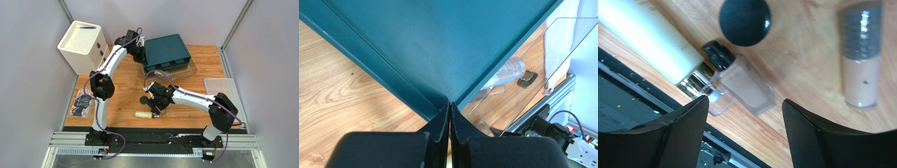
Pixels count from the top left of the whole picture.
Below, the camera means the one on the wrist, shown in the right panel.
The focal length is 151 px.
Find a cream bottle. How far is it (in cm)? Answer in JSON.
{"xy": [647, 38], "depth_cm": 13.1}
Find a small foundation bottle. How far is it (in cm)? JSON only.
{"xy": [749, 87], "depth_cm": 16.5}
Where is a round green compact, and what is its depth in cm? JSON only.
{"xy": [744, 21], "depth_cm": 12.6}
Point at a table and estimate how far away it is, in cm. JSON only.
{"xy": [808, 45], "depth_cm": 16.8}
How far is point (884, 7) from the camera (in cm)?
14.6
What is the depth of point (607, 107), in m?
0.219
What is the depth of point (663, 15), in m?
0.155
